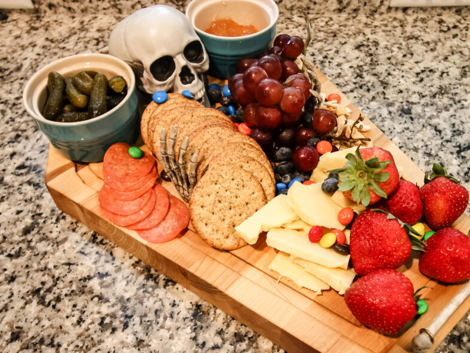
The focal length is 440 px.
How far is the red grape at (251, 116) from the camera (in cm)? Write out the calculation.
Edges: (251, 103), (250, 127)
Physical size ~ 2.2 cm
Size in pixels = sqrt((251 - 250)**2 + (127 - 103)**2) = 24 px
Distance = focal length * physical size / size in pixels = 440 * 2.2 / 24 = 40.3 cm
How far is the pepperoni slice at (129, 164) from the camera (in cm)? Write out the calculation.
Edges: (103, 161), (155, 161)
Physical size ~ 4.5 cm
Size in pixels = 155 - 103 = 52 px
Distance = focal length * physical size / size in pixels = 440 * 4.5 / 52 = 38.1 cm
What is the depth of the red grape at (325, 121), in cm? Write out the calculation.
Edges: (323, 108), (323, 134)
Physical size ~ 2.3 cm
Size in pixels = 134 - 108 = 26 px
Distance = focal length * physical size / size in pixels = 440 * 2.3 / 26 = 38.9 cm
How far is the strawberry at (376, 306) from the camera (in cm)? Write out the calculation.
Edges: (345, 301), (415, 301)
Physical size ~ 4.7 cm
Size in pixels = 415 - 345 = 70 px
Distance = focal length * physical size / size in pixels = 440 * 4.7 / 70 = 29.5 cm
